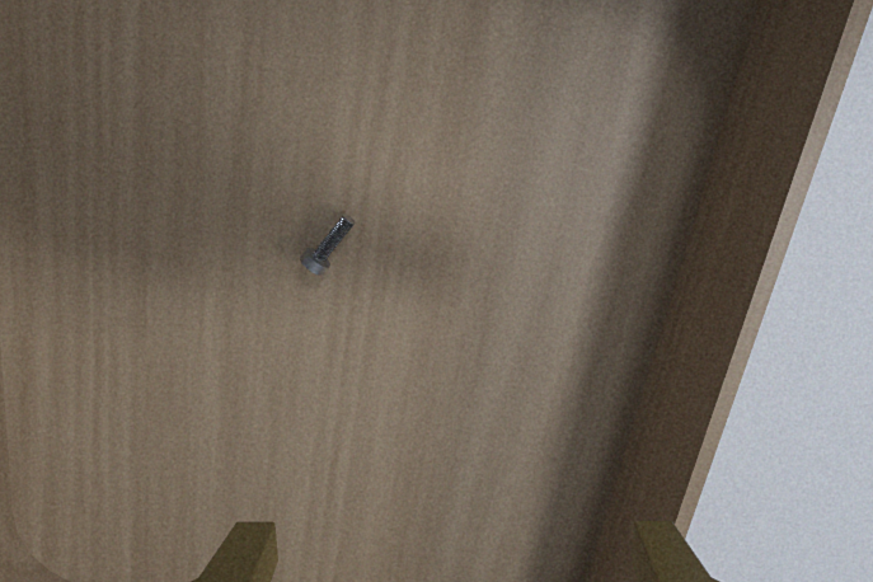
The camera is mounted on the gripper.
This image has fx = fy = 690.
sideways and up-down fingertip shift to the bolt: 4 centimeters to the left, 4 centimeters up.
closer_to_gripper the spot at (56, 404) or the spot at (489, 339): The spot at (489, 339).
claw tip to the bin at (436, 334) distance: 11 centimeters.
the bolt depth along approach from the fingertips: 10 centimeters.
